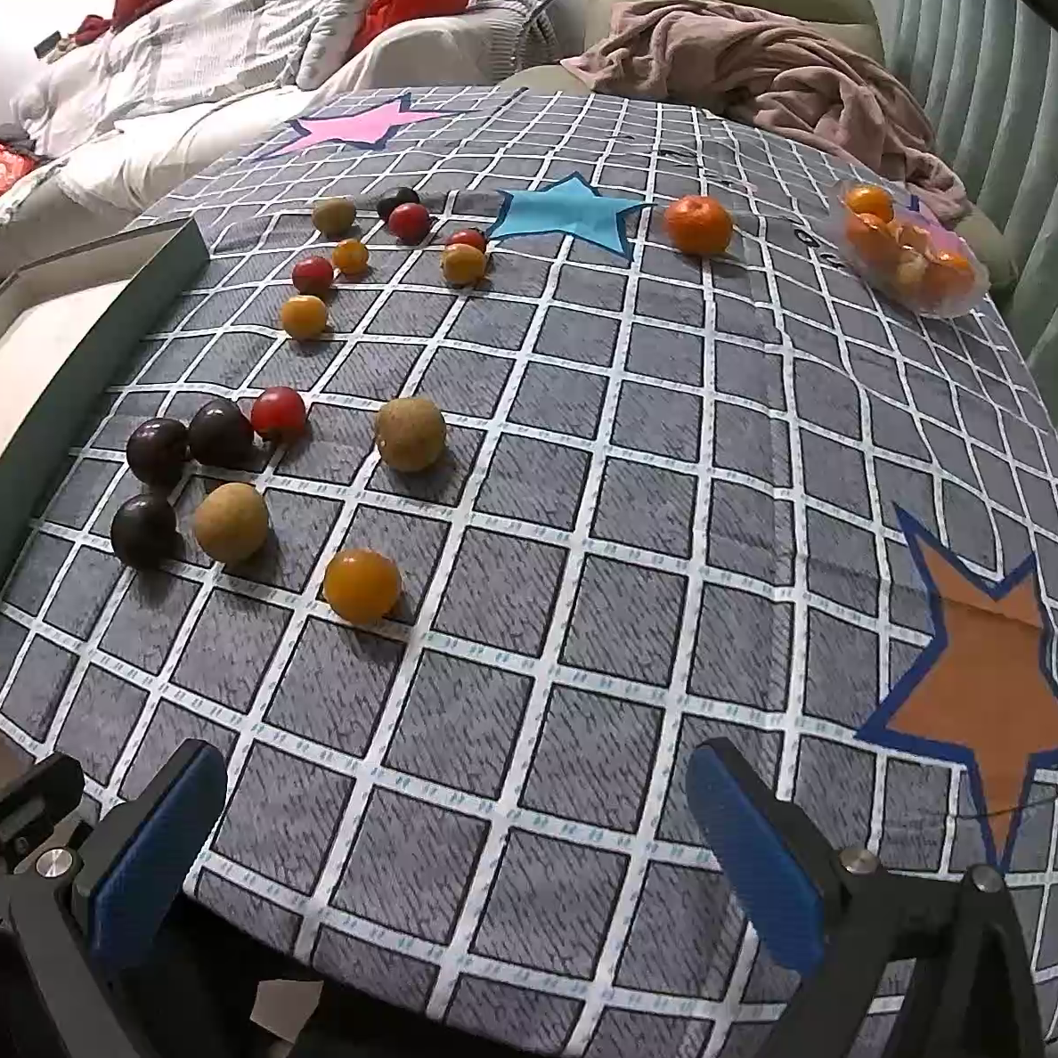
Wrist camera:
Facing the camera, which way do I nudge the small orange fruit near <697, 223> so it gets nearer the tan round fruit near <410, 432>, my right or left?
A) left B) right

B)

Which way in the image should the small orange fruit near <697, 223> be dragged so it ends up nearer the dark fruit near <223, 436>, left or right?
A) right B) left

B)

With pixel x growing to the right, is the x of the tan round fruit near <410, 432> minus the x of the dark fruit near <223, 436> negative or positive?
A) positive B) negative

A)

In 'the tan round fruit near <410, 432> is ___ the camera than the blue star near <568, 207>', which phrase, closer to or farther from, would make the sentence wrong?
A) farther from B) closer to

A)

